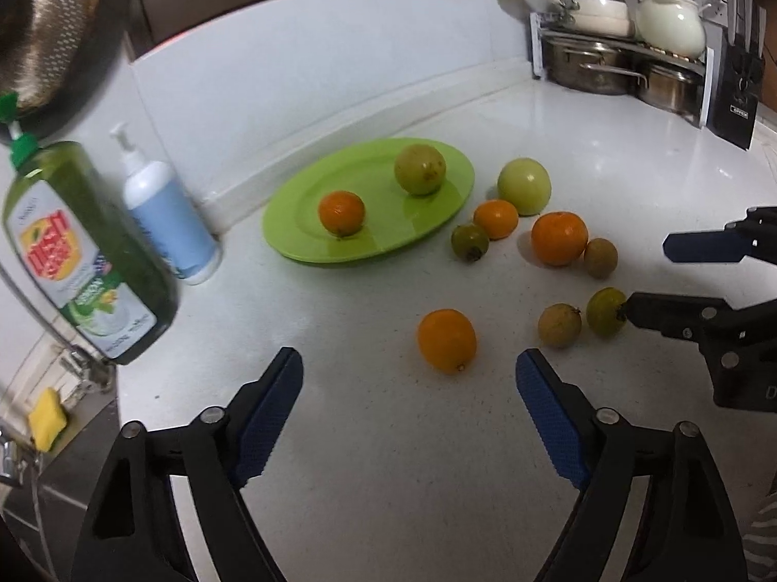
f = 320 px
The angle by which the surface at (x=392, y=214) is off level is 3°.
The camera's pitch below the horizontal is 47°.
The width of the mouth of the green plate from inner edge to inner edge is 20 cm.
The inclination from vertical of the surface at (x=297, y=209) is 67°.
